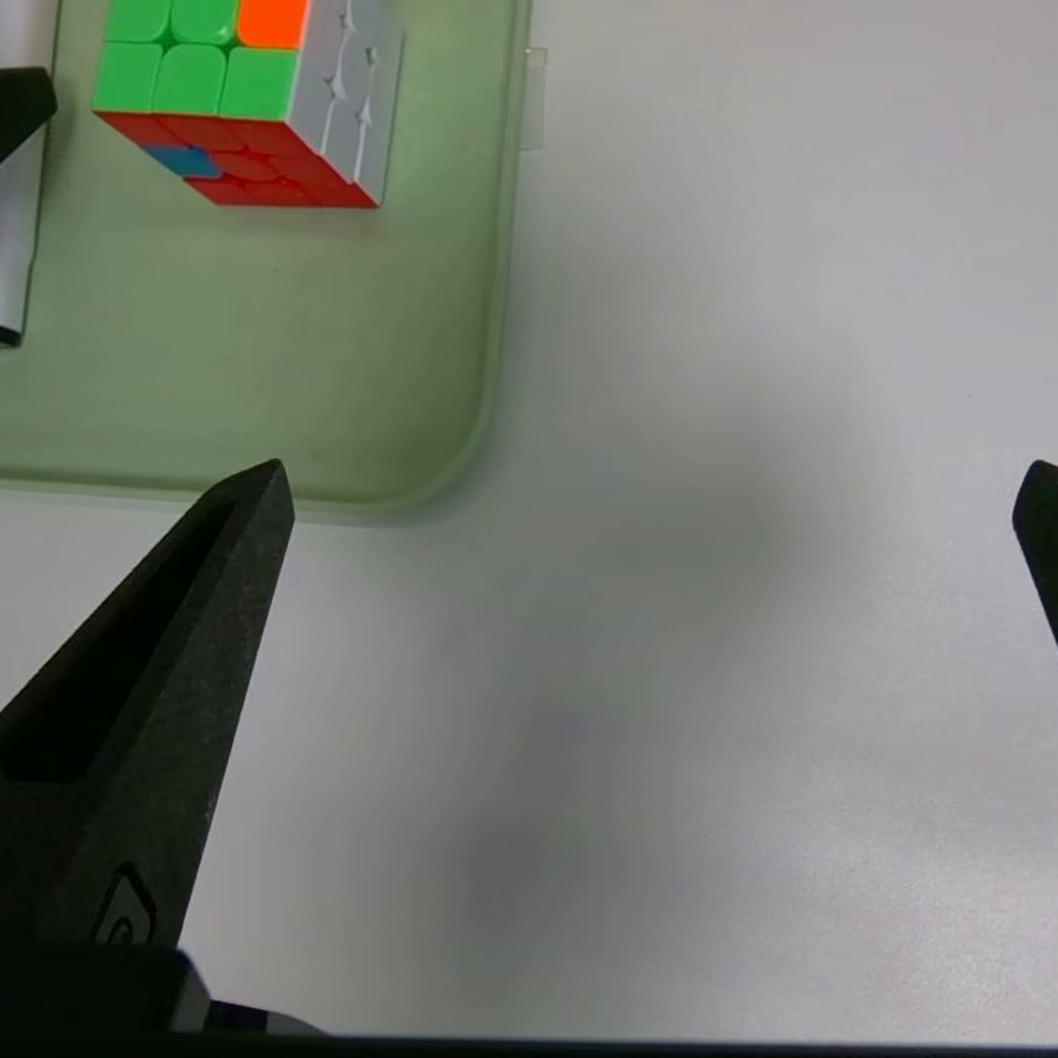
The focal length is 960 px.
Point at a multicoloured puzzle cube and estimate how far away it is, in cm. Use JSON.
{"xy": [243, 83], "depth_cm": 22.9}
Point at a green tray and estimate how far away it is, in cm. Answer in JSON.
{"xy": [249, 335], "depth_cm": 28.5}
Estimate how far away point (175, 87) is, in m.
0.232
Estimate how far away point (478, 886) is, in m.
0.259
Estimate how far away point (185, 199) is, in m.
0.294
